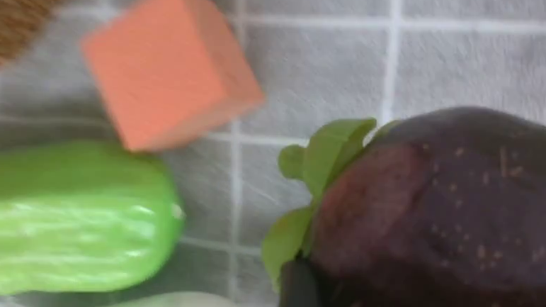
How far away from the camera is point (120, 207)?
0.197 m

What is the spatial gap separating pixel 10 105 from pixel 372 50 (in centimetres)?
14.5

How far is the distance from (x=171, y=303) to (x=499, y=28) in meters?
0.130

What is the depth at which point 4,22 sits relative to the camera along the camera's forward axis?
207 mm

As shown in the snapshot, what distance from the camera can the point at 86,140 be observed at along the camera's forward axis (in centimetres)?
21.9

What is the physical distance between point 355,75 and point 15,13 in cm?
11.4

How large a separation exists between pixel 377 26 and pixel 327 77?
0.022 metres

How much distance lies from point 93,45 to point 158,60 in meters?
0.022

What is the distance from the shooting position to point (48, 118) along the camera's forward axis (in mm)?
247

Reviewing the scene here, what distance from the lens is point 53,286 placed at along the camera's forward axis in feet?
0.690

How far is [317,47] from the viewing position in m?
0.211

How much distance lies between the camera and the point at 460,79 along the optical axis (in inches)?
7.91

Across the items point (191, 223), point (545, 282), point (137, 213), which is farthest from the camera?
point (191, 223)

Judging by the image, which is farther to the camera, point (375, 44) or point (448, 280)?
point (375, 44)

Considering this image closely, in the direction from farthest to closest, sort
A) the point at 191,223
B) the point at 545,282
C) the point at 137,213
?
the point at 191,223
the point at 137,213
the point at 545,282

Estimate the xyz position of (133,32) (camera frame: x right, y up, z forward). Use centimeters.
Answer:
(-4.1, 3.6, 18.8)

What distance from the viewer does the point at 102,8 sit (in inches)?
9.06

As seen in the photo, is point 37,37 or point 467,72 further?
point 37,37

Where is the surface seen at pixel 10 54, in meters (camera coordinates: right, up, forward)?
(-0.096, 0.037, 0.230)

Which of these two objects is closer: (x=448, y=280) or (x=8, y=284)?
(x=448, y=280)

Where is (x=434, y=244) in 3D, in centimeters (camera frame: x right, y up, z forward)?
(2.3, -1.3, 9.3)

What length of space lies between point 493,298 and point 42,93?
20.2 centimetres

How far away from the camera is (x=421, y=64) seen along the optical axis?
203mm
